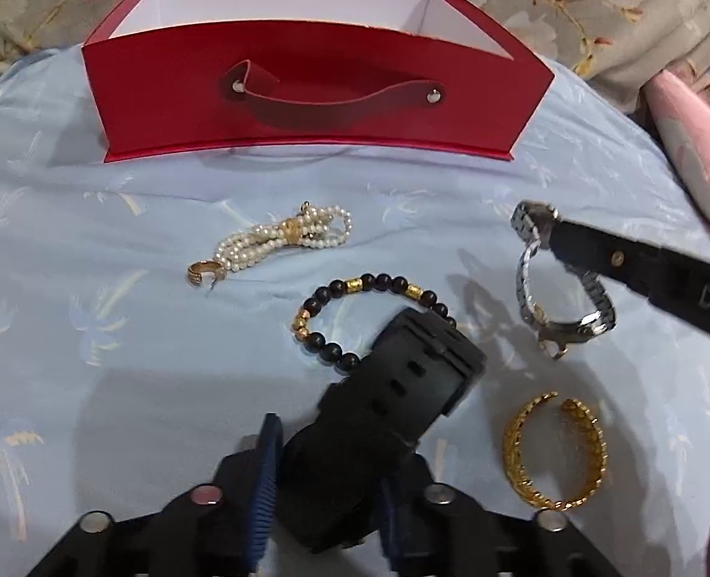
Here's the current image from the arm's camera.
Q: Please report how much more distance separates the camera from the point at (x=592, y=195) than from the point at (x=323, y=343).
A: 16.1 centimeters
